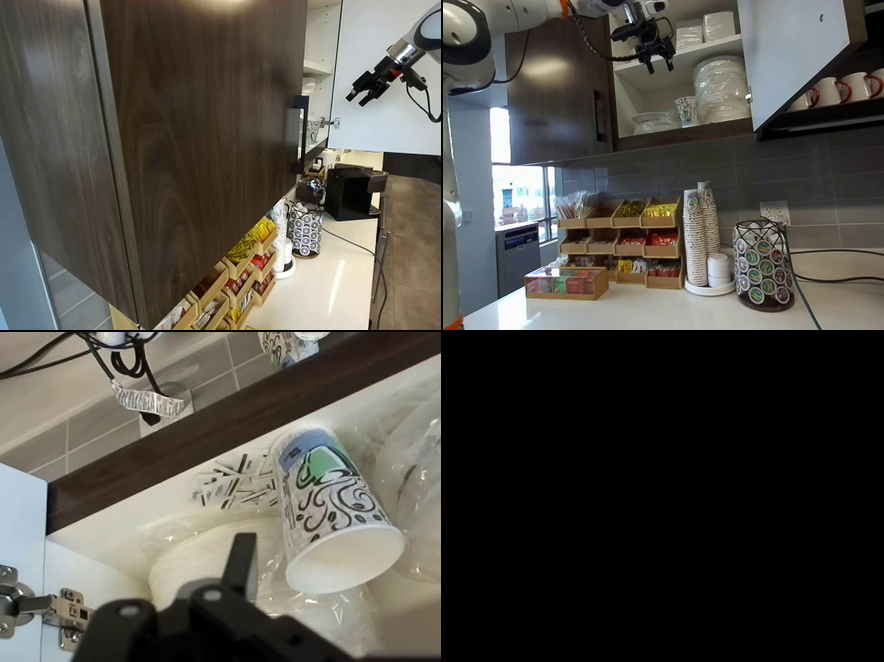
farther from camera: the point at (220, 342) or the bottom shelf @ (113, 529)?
The point at (220, 342).
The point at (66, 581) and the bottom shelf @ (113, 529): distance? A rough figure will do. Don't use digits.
Six centimetres.
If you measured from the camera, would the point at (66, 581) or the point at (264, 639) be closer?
The point at (264, 639).
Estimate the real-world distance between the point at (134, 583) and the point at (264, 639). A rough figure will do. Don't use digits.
Forty-five centimetres.
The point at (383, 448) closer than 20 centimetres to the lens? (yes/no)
No.
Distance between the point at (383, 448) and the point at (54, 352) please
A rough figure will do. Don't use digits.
Eighty-eight centimetres.
